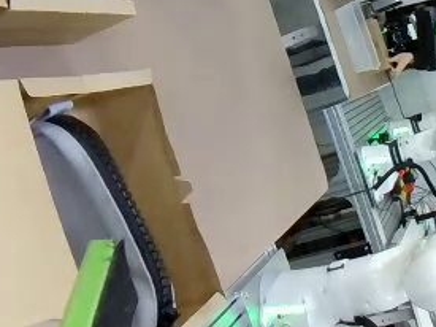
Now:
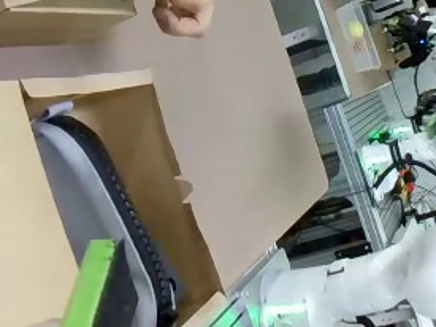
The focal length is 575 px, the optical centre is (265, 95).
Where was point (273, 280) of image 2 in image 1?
[272, 280]
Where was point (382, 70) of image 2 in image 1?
[381, 71]
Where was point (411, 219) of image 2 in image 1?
[411, 220]
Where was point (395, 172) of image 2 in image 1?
[395, 173]
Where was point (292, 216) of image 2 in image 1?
[291, 216]
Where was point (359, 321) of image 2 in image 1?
[358, 322]
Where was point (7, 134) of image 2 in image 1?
[6, 133]
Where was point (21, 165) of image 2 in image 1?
[20, 165]
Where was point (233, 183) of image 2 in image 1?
[233, 183]
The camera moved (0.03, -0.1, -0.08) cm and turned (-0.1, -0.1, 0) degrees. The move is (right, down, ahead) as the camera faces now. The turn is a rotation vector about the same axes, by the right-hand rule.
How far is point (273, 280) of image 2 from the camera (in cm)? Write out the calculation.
In image 1: (272, 280)
Lens distortion: too large to triangulate
Depth ≈ 110.6 cm
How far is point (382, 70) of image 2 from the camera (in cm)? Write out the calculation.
In image 1: (381, 71)
Lens distortion: small
Without the rotation = (381, 71) rotated by (0.1, 0.1, 0) degrees = (382, 70)
Disparity in x = 382 - 382 = 0 px, too small to triangulate
Depth ≈ 242.4 cm
